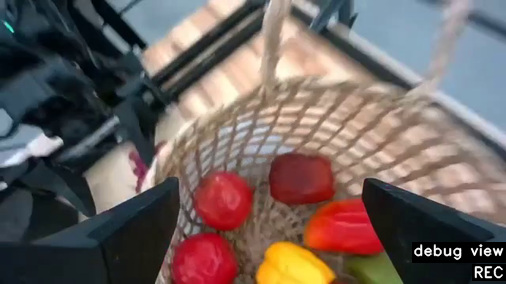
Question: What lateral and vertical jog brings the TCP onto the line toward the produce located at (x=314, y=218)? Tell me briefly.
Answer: Move the gripper 68 mm right and 140 mm down.

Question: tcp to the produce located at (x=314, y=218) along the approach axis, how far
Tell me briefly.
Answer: The produce located at (x=314, y=218) is 167 mm ahead.

